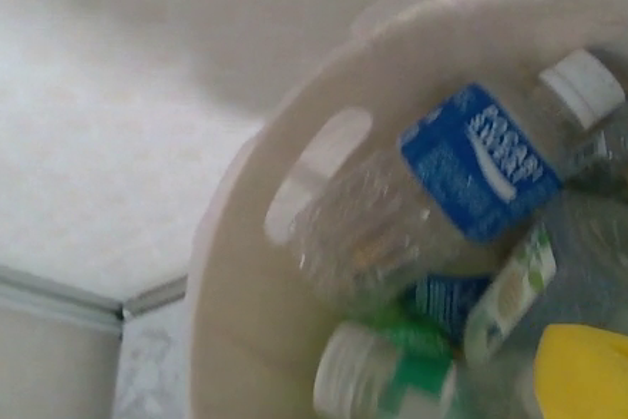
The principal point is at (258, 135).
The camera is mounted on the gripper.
The camera defines the axes x forward, y right, z down. What's the position of the blue label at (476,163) relative to it in inches? -> 9.3, 3.6, 0.5
